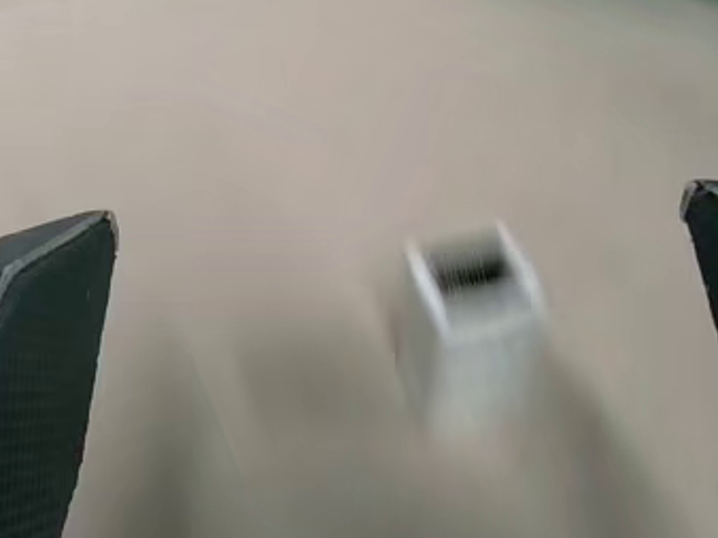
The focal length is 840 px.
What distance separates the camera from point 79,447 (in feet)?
0.286

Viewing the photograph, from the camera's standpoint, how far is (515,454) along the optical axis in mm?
147

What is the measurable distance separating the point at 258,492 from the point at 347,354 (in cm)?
3.3

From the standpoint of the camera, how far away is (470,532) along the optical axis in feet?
0.450

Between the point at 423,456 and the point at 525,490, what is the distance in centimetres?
1.7

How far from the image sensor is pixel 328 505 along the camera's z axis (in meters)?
0.139

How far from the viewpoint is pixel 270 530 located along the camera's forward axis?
0.441 ft

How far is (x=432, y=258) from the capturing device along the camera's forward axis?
144mm

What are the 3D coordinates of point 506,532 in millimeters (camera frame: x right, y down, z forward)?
(23, 41, 137)

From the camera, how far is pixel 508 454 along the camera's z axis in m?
0.147

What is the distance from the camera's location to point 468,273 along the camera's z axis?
14.5cm

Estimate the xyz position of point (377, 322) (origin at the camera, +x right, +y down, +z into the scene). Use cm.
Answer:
(0.3, 1.0, 16.6)

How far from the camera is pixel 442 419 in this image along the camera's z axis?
5.90 inches

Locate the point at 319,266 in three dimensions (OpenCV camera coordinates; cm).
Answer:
(-0.8, -0.1, 17.5)
